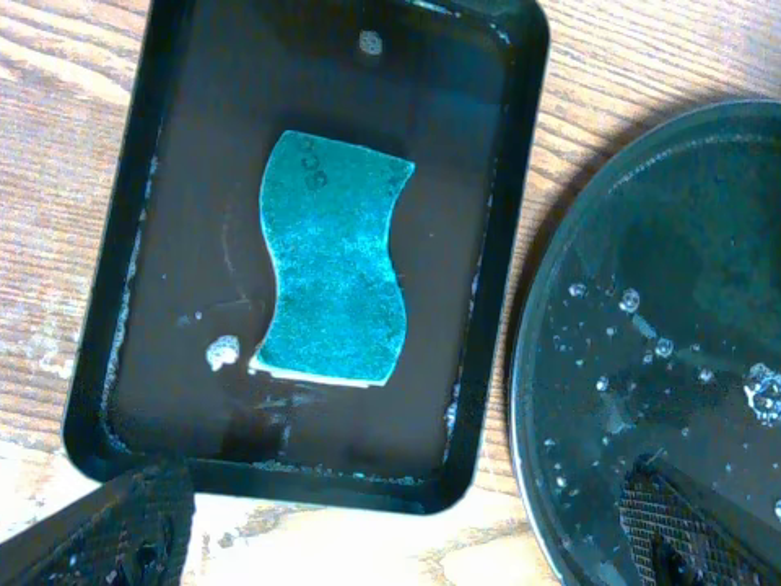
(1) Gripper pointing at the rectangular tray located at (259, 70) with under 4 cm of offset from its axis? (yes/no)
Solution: No
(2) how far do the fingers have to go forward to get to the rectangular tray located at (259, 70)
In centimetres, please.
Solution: 22.6 cm
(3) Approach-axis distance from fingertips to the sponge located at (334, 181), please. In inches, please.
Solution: 8.2 in
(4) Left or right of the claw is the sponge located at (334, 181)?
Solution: Left
